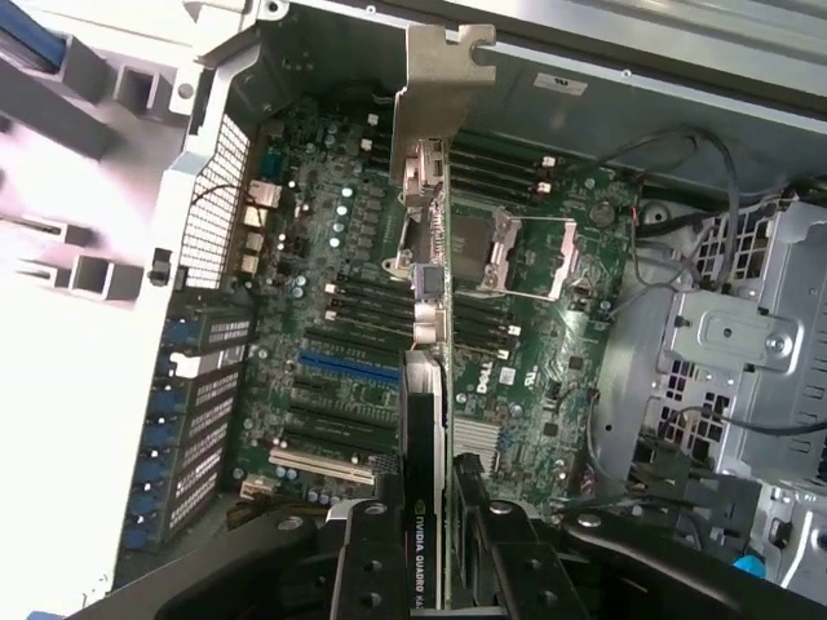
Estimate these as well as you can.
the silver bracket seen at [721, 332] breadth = 4.8 cm
